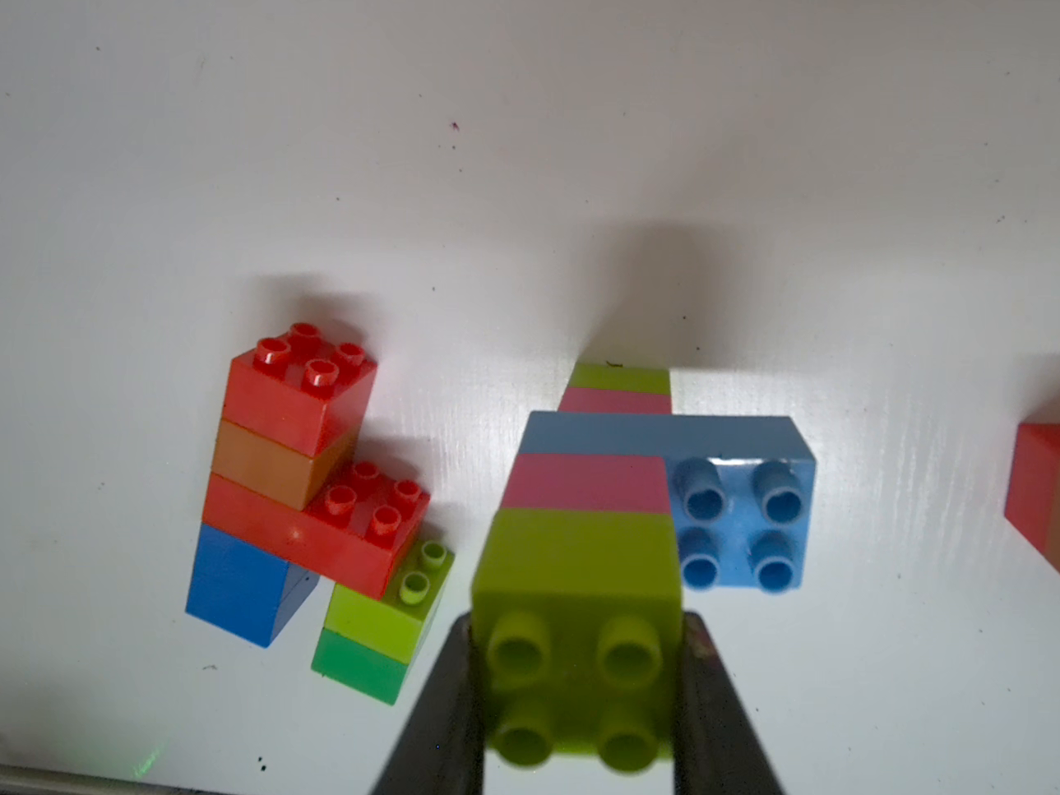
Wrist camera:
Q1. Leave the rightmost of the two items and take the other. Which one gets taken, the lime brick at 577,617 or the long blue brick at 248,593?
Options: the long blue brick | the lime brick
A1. the long blue brick

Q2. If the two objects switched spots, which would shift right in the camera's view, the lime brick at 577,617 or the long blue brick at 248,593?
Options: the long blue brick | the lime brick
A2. the long blue brick

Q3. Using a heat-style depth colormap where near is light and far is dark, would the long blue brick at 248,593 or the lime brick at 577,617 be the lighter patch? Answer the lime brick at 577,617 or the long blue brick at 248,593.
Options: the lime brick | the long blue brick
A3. the lime brick

